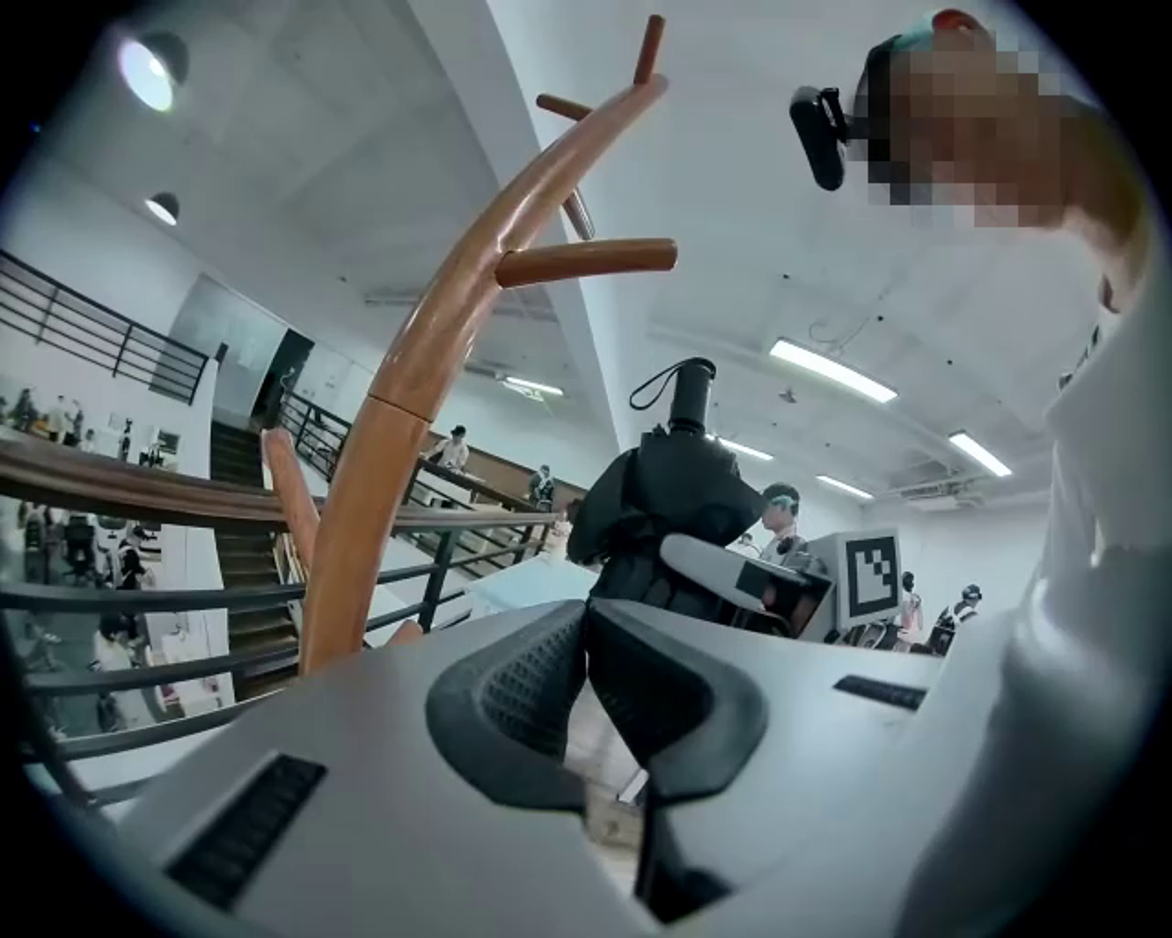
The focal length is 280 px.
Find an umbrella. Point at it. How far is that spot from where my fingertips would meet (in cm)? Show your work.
Where the fingertips would meet: pixel (605, 592), depth ~ 11.0 cm
Umbrella: pixel (671, 504), depth ~ 18.5 cm
Forward = object depth - fingertip depth = 18.5 - 11.0 = 7.5 cm
Right of the fingertips ~ 5.0 cm
Down from the fingertips ~ -2.6 cm
Straight-line distance = sqrt(forward**2 + right**2 + down**2) = sqrt(7.5**2 + 5.0**2 + (-2.6)**2) = 9.4 cm
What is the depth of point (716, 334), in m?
3.295
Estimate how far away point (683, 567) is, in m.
0.167
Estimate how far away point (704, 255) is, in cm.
223.7
